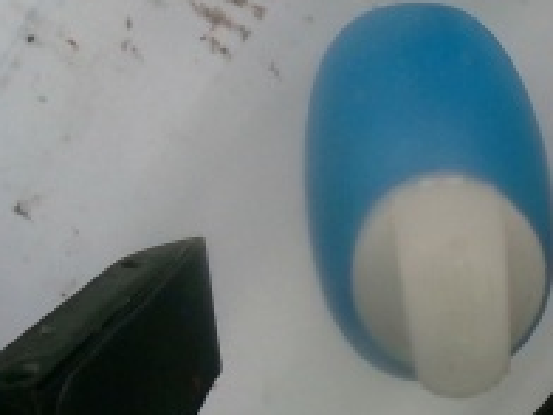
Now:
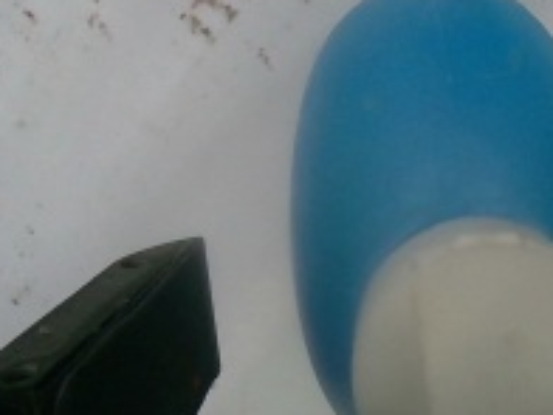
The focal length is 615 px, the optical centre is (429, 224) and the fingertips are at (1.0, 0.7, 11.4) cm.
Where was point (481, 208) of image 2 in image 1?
[443, 166]
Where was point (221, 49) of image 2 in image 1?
[237, 64]
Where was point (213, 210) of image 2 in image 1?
[234, 208]
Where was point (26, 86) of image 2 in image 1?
[70, 104]
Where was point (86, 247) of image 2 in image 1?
[124, 244]
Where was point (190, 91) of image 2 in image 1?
[211, 103]
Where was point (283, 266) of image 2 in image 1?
[302, 245]
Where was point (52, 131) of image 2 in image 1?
[93, 143]
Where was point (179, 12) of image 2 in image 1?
[200, 35]
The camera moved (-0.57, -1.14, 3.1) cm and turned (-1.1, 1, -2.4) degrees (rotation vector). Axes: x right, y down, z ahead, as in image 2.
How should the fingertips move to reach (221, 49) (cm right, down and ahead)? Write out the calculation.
In image 1: (237, 64)
Lens distortion: small, but the shift is too small to rely on once the turn is undone
Depth ≈ 23.6 cm
Right of the camera = (x − centre x) × depth ÷ focal length = (221 − 429) × 23.6 ÷ 615 = -8.0 cm
Down from the camera = (y − centre y) × depth ÷ focal length = (49 − 224) × 23.6 ÷ 615 = -6.7 cm
Offset = (right, down, depth) − fingertips = (-8.0, -6.7, 23.6) − (1.0, 0.7, 11.4) = (-9.0, -7.4, 12.2) cm
If I closed now, would that point be between the fingertips? no
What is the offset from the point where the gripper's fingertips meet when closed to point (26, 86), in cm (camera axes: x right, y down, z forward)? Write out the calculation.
In image 1: (70, 104)
Lens distortion: small
With the camera's turn undone = (70, 104) rotated by (1.1, -1, 2.4) degrees = (60, 75)
Parallax in x = 60 − 26 = 34 px
Pixels from centre = 60 − 429 = -369 px
Depth = (focal length × move right − pixels from centre × move ahead) ÷ parallax = (615 × (-0.57) − (-369) × 3.1) ÷ 34 = (-350.55 − (-1143.9)) ÷ 34 = 793.35 ÷ 34 = 23.3 cm
Right of the camera ≈ -15.5 cm
Down from the camera ≈ -5.3 cm
Offset = (right, down, depth) − fingertips = (-15.5, -5.3, 23.3) − (1.0, 0.7, 11.4) = (-16.5, -6.0, 11.9) cm
If I closed now, would that point be between the fingertips? no
